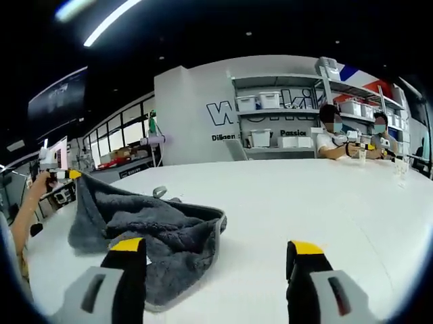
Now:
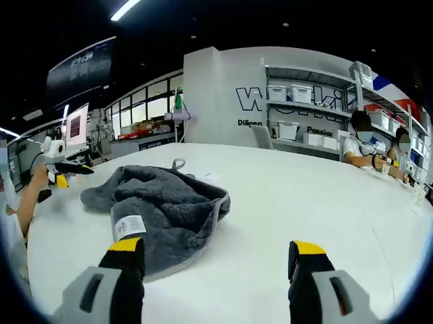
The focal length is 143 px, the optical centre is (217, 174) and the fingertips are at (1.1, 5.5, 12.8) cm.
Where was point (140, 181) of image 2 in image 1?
[129, 213]
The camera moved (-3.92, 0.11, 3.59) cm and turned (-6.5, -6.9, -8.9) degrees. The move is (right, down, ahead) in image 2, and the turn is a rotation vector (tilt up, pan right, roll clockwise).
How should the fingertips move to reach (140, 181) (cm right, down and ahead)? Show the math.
Same point in image 1: (129, 213)
Lens distortion: too large to triangulate
Depth by eye ≈ 26.1 cm
Right of the camera ≈ -15.7 cm
Down from the camera ≈ 1.4 cm
Offset = (right, down, depth) − fingertips = (-15.7, 1.4, 26.1) − (1.1, 5.5, 12.8) = (-16.8, -4.1, 13.3) cm
Is that point where the fingertips would close? no
